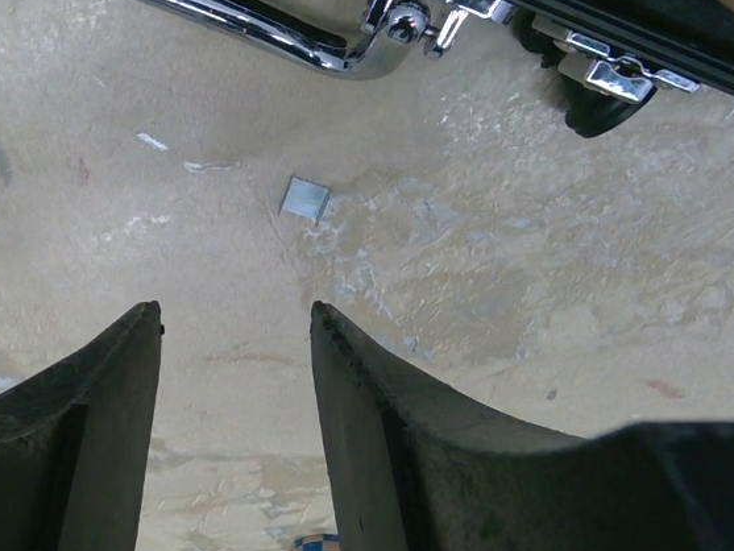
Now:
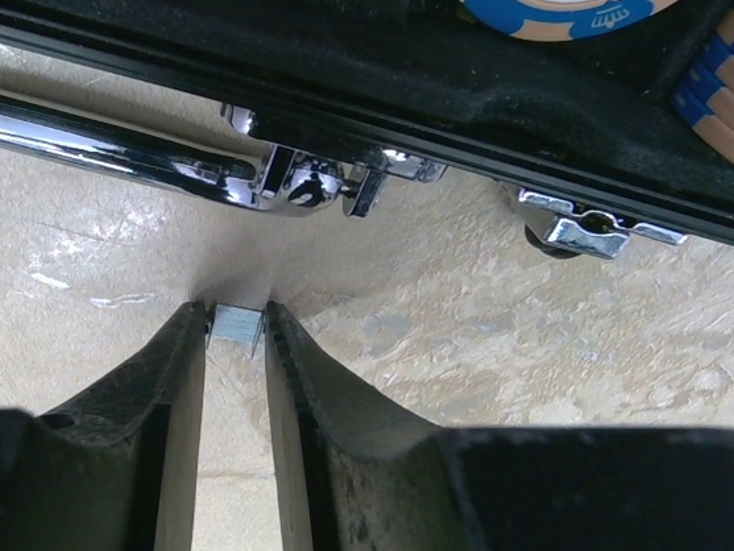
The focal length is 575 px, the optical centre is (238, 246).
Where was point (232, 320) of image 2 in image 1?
[303, 194]
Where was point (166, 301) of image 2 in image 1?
[249, 170]
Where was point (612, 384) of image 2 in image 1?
[627, 293]
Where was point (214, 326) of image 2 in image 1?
[286, 199]
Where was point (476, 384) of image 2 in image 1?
[506, 281]
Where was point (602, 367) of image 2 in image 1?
[620, 274]
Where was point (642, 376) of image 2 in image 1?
[655, 288]
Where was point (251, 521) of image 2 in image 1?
[284, 412]
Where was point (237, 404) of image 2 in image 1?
[293, 282]
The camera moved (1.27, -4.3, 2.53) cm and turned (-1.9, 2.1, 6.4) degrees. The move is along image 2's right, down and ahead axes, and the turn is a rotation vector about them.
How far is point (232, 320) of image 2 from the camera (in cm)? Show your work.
In image 1: (303, 194)
Lens distortion: small
With the camera's turn undone = (303, 194) rotated by (1.9, -2.1, -6.4) degrees = (275, 169)
Shift in y = 169 - 320 = -151 px
Pixels from centre = 169 - 246 = -77 px
Depth = (focal length × move down - pixels from centre × move ahead) / shift = (575 × (-4.3) - (-77) × 2.53) / (-151) = (-2472.5 - (-194.81)) / (-151) = -2277.69 / (-151) = 15.1 cm
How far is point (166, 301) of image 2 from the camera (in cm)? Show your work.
In image 1: (249, 170)
Lens distortion: small
With the camera's turn undone = (249, 170) rotated by (1.9, -2.1, -6.4) degrees = (218, 151)
Shift in y = 151 - 301 = -150 px
Pixels from centre = 151 - 246 = -95 px
Depth = (focal length × move down - pixels from centre × move ahead) / shift = (575 × (-4.3) - (-95) × 2.53) / (-150) = (-2472.5 - (-240.35)) / (-150) = -2232.15 / (-150) = 14.9 cm
